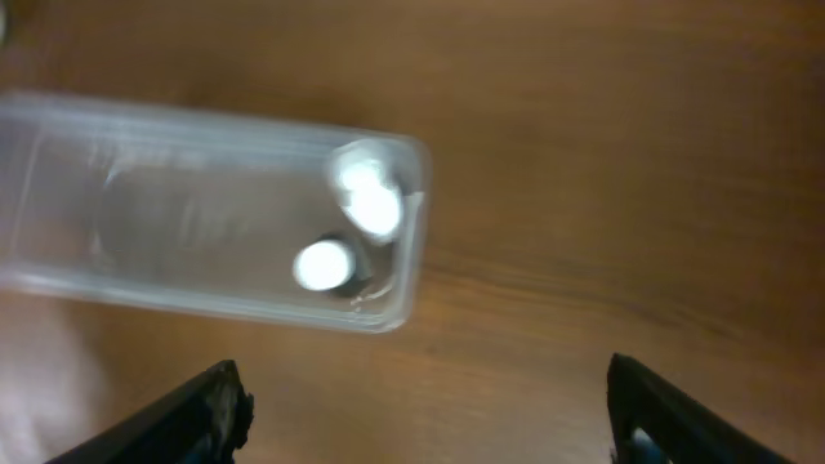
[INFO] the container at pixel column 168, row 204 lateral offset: Left 22.6 cm
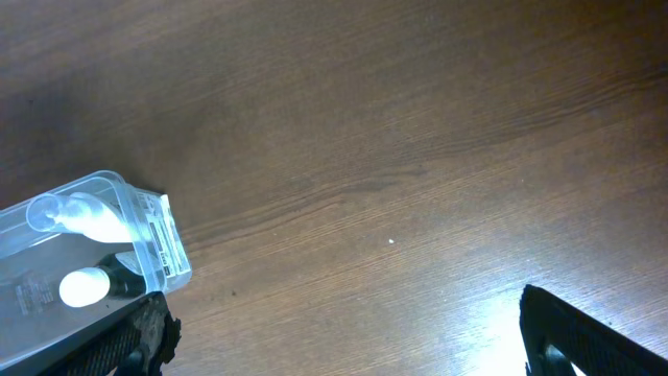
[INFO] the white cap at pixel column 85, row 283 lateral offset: Left 21.0 cm
